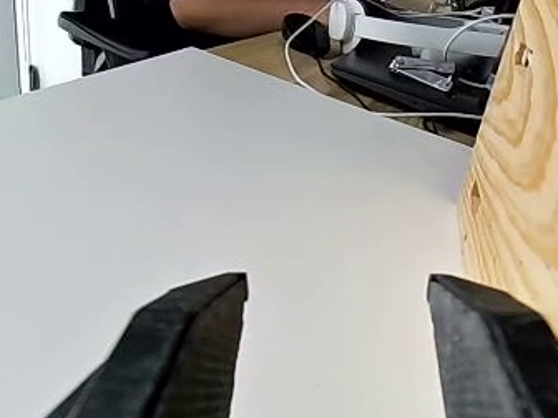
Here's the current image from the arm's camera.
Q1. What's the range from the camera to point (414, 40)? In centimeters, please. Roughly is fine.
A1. 66 cm from the camera.

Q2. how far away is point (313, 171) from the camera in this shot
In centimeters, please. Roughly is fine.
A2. Somewhere near 38 cm.

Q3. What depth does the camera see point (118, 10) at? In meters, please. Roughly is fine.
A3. Maybe 1.11 m.

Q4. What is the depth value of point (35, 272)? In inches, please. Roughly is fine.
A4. That's 9 in.

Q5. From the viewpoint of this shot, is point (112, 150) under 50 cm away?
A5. yes

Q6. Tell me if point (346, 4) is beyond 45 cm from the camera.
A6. yes

